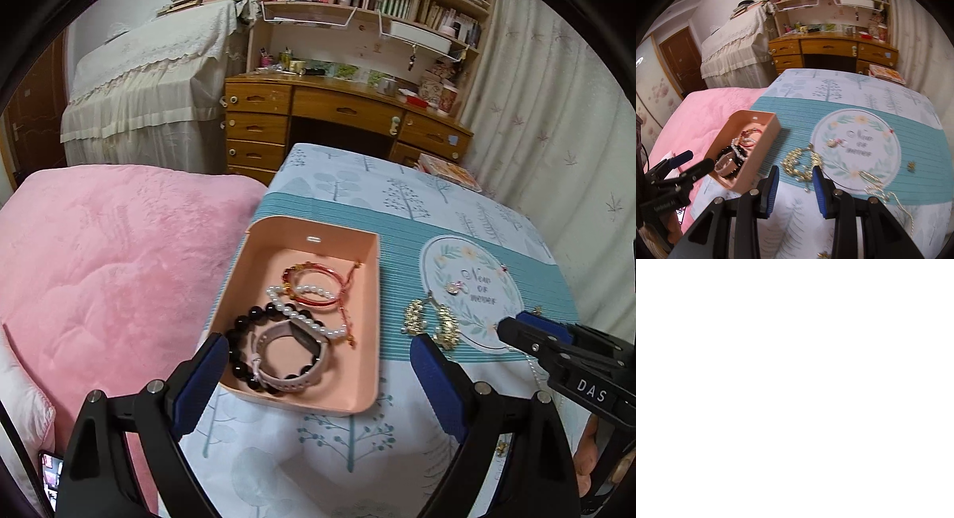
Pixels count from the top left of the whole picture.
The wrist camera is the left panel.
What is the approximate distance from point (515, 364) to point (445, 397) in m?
0.269

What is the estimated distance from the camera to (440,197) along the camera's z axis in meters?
0.438

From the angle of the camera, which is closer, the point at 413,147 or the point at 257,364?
the point at 257,364

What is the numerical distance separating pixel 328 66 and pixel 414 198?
4.368 ft

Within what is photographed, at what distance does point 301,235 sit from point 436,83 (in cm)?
141.8

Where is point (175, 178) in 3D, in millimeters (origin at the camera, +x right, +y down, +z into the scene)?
(-399, -262, 577)

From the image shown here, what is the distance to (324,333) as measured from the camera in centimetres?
20.9

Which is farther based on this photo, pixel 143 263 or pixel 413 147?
pixel 413 147

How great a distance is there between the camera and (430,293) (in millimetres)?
272

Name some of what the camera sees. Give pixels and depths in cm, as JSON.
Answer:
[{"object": "tray", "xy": [369, 319], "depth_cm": 21.2}]

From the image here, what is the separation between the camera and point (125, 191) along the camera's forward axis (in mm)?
515

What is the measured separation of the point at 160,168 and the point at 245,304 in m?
0.667

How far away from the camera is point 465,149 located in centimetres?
90.1

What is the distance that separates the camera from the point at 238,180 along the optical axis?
599 mm

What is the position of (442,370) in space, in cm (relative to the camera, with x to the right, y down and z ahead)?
(4.9, 3.8, 8.0)

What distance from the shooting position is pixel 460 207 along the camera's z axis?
0.430 metres

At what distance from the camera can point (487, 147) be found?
0.788 meters

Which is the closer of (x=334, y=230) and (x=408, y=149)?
(x=334, y=230)
